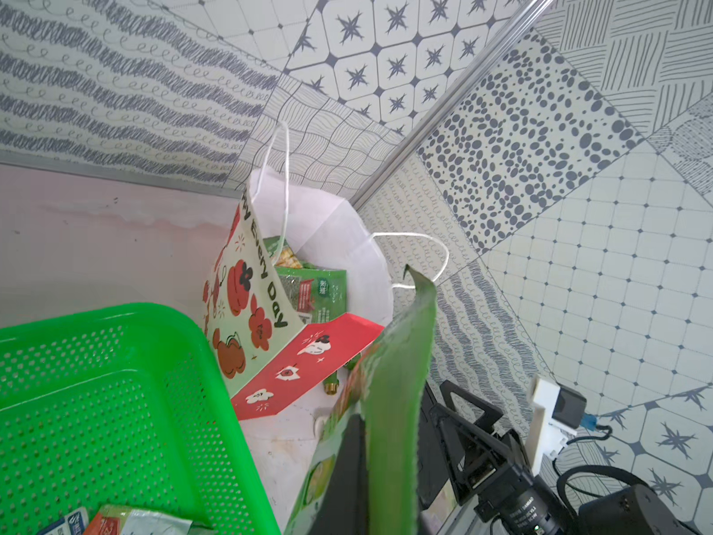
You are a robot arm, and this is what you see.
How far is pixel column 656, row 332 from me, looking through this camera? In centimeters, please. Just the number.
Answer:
48.2
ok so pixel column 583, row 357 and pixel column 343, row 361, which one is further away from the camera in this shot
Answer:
pixel column 583, row 357
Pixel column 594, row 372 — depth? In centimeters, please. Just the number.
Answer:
54.4
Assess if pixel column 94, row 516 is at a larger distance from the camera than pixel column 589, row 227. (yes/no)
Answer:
no
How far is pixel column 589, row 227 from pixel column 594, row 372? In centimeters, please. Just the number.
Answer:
25.3
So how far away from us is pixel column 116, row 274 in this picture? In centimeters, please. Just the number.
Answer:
43.8
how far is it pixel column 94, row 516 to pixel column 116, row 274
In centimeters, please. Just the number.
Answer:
26.9
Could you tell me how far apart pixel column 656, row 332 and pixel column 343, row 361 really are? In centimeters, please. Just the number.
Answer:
53.0
